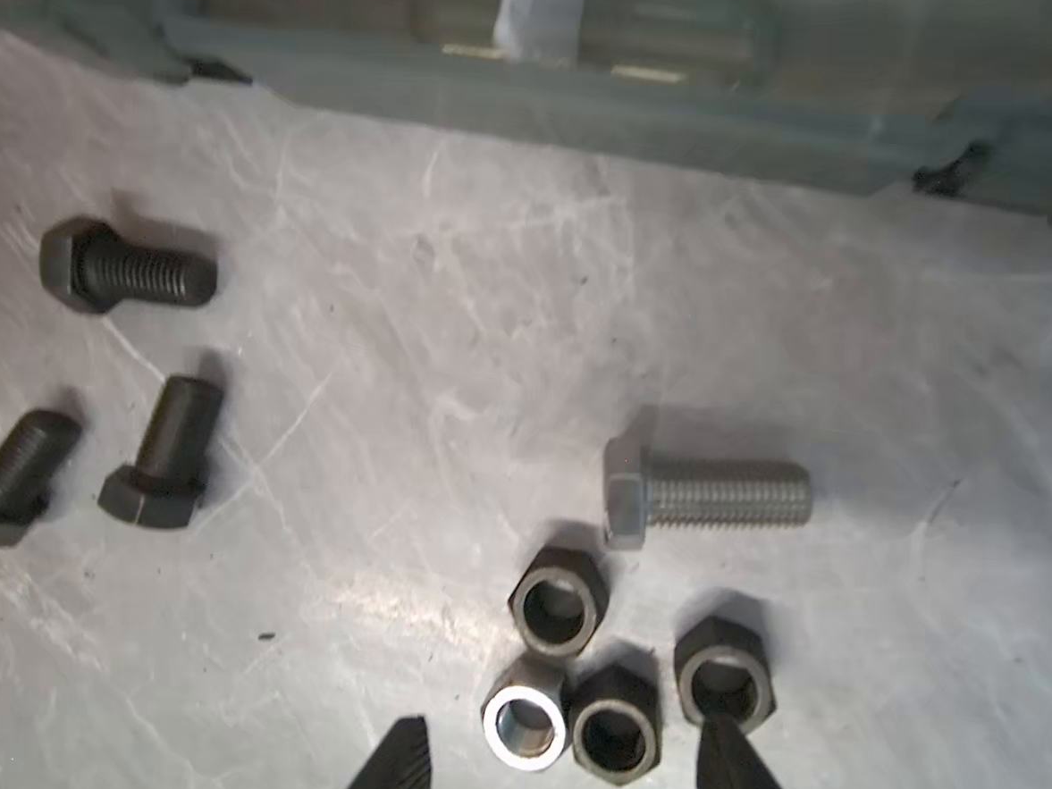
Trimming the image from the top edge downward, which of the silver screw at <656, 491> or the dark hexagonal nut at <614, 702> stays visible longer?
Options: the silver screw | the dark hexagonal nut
the dark hexagonal nut
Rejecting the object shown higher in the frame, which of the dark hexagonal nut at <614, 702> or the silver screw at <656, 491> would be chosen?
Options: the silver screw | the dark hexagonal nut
the dark hexagonal nut
